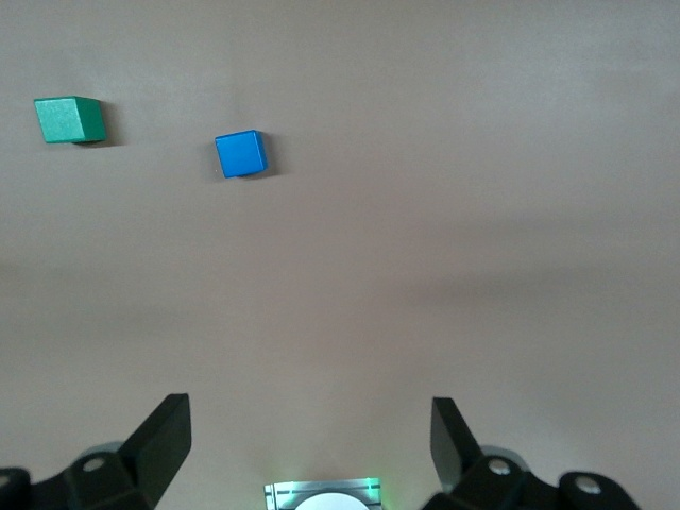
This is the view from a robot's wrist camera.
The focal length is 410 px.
the blue block located at (239, 149) est. width (inches)	2.1
measured depth of the blue block located at (239, 149) (inches)	19.4
